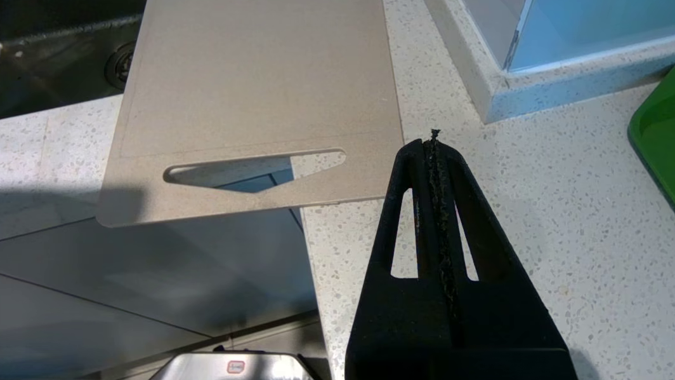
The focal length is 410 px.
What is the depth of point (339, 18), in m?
0.432
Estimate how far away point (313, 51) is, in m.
0.413
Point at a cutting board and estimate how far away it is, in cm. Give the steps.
Location: (262, 75)
Endpoints: (127, 84), (389, 56)
Apparent size = sqrt((389 - 127)^2 + (84 - 56)^2) = 263 px
True size ≈ 25.9 cm
Depth = focal length * true size / apparent size = 410 * 25.9 / 263 = 40.4 cm
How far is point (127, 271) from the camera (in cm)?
53.6
